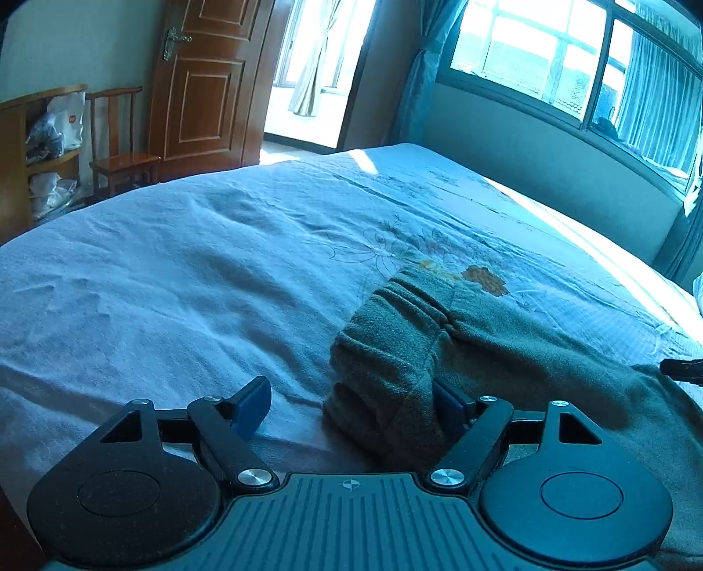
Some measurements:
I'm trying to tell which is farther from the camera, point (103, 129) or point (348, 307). point (103, 129)
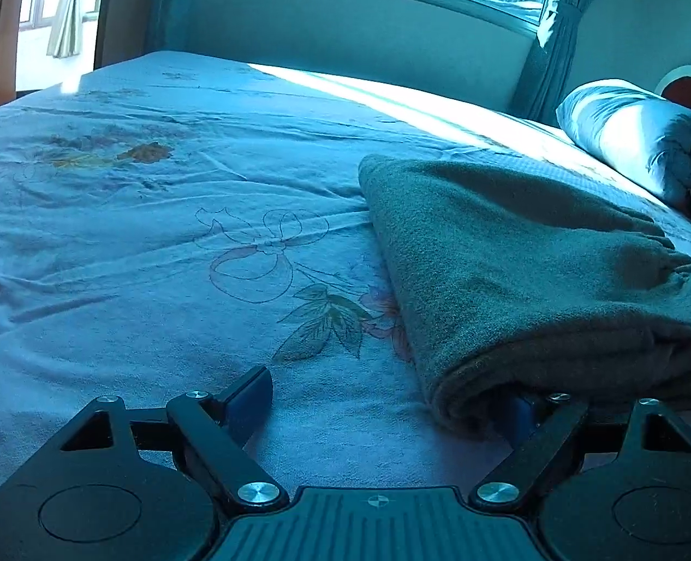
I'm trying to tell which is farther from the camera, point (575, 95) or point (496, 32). point (496, 32)
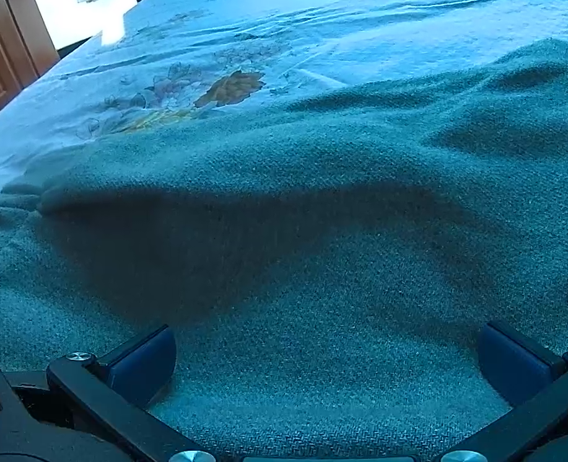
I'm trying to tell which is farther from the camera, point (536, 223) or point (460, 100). point (460, 100)
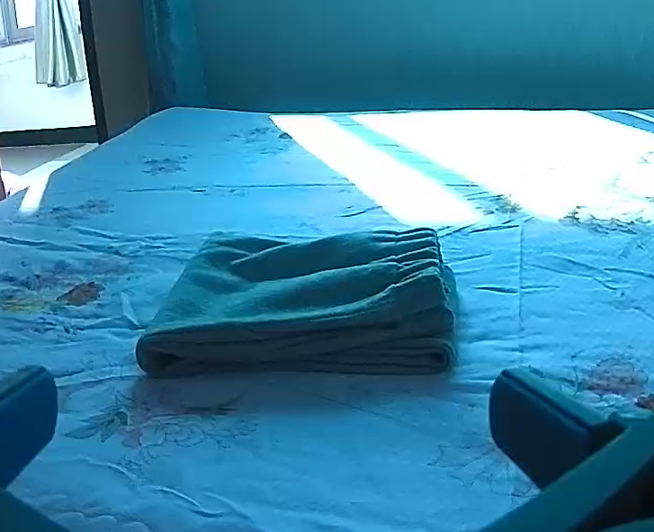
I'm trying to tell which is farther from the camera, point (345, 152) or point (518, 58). point (518, 58)
